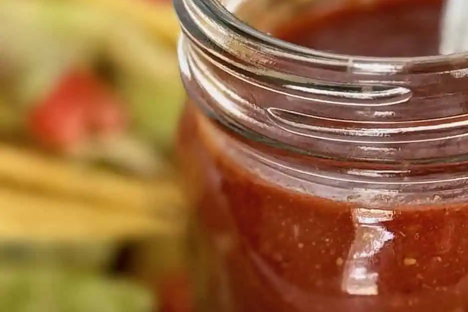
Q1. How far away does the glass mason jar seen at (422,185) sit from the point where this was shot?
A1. About 26.6 cm

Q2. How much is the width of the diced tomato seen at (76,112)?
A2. About 1.3 cm

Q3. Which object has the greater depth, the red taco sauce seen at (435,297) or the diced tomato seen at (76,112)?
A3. The diced tomato

